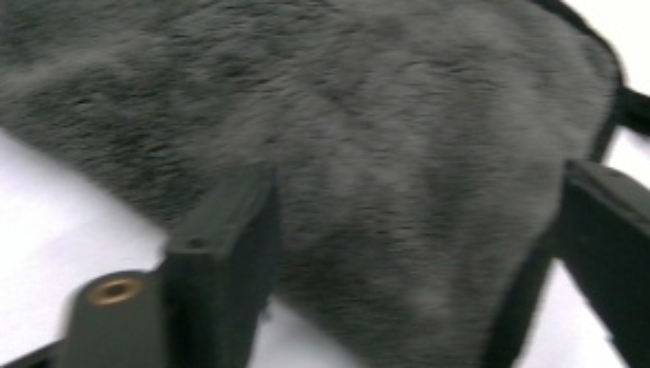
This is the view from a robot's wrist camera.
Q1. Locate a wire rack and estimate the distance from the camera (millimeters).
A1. Not in the image

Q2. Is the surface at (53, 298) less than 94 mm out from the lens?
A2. No

